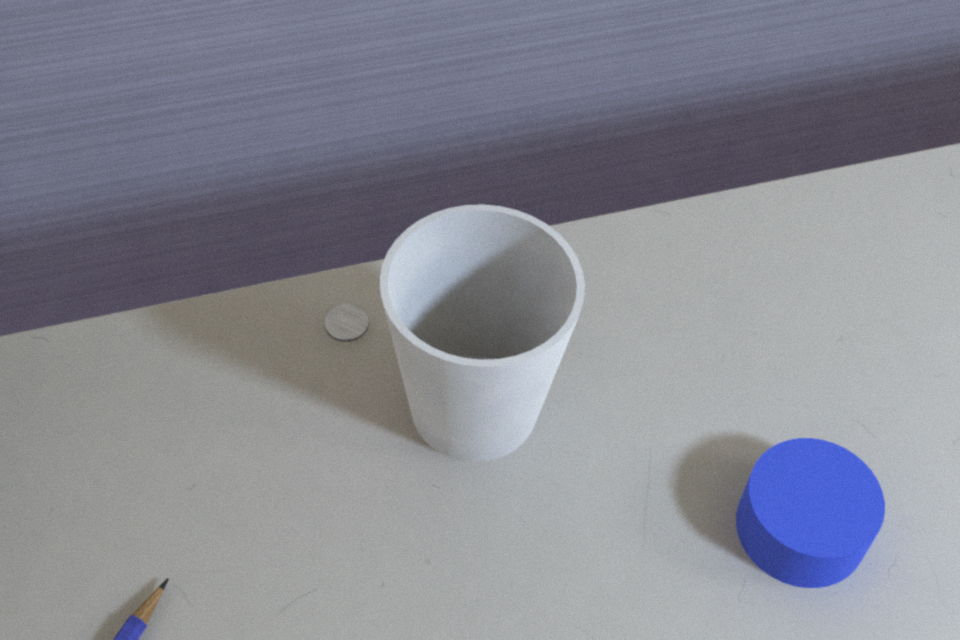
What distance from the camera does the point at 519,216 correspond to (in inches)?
20.49

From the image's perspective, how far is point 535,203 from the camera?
3.803ft

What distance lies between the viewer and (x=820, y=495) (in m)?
0.52

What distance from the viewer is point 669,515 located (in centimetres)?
54.3

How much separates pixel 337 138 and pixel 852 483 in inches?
23.58

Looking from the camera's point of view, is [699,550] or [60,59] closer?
[699,550]

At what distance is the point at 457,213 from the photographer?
0.52 meters

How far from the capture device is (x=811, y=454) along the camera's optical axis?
0.53 metres

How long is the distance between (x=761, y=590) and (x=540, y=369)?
12.8 cm

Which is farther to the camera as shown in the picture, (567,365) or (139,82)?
(139,82)

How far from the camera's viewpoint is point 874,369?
1.936 ft

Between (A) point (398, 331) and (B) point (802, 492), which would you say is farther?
(B) point (802, 492)

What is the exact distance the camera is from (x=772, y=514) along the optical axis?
515 millimetres

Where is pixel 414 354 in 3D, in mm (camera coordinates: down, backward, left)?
(13, -490, 24)

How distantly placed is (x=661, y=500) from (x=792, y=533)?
0.06 metres

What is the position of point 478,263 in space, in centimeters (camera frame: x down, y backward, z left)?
(-2.3, -54.2, 0.1)

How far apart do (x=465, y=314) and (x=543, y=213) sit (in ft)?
2.04
